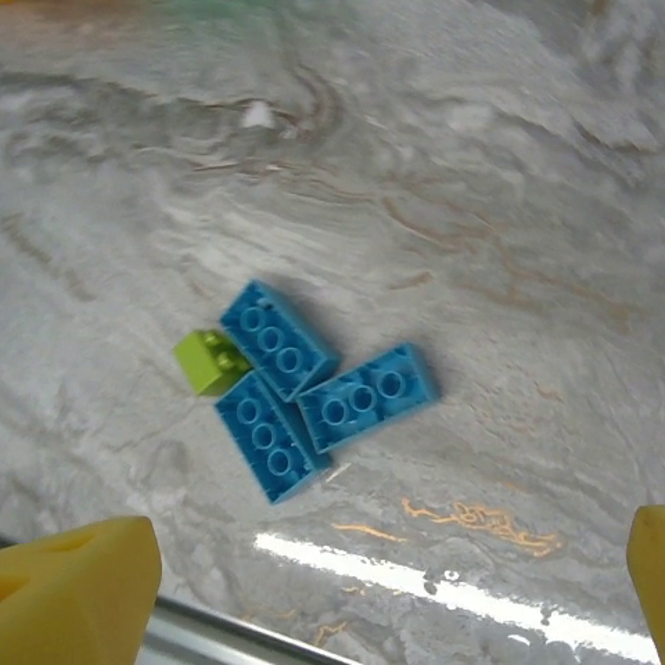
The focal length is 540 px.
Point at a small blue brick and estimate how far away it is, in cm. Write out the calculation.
Position in the image: (387, 388)
Edges: (309, 426), (426, 369)
Span in the image = sqrt((426 - 309)^2 + (426 - 369)^2) = 130 px
True span: about 6.7 cm
Distance from the camera = focal length * true span / span in the image = 540 * 6.7 / 130 = 27.8 cm
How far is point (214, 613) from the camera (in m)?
0.303
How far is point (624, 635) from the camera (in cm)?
23.3
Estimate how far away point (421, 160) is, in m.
0.292
